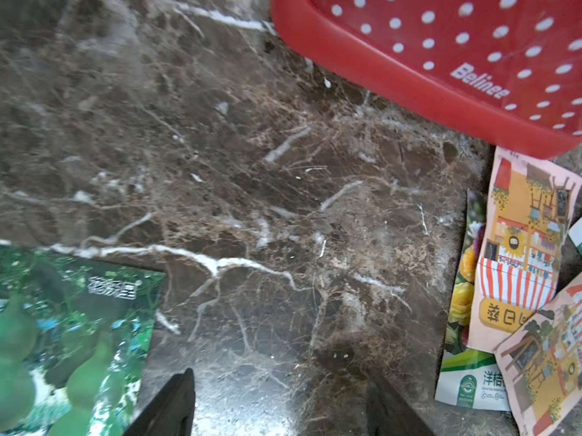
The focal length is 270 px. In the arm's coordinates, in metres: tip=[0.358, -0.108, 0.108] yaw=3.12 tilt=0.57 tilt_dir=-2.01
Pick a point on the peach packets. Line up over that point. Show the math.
Peach packets: pixel (523, 263)
Where the gripper would land: (242, 321)
Error right in the picture ≈ 0.250 m
Error up in the picture ≈ 0.035 m
Picture right, in the arm's axes = (cos(yaw), sin(yaw)) = (cos(3.12), sin(3.12)) = (-1.000, 0.022)
Picture up, in the arm's axes = (-sin(yaw), cos(yaw)) = (-0.022, -1.000)
Move = error right × picture right + error up × picture up = 0.250 × (-1.000, 0.022) + 0.035 × (-0.022, -1.000) = (-0.251, -0.030) m
Target = tip + move = (0.358, -0.108) + (-0.251, -0.030) = (0.107, -0.138) m
Length of the move = √((-0.251)² + (-0.030)²) = 0.253 m
Lined up already (within 0.02 m)? 0.253 ≥ 0.02, so no
